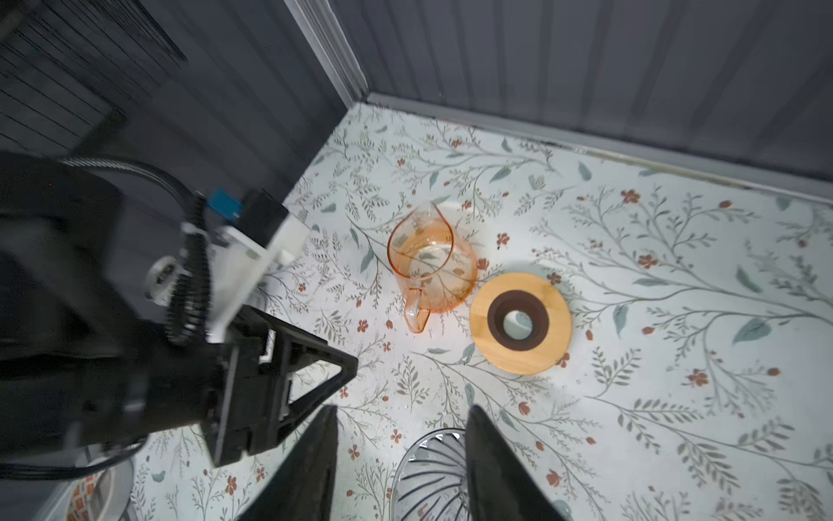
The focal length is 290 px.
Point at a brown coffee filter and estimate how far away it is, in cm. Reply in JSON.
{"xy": [516, 291], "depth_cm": 31.6}
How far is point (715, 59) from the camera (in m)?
0.271
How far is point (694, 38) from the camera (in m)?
0.267
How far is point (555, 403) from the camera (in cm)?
28.8
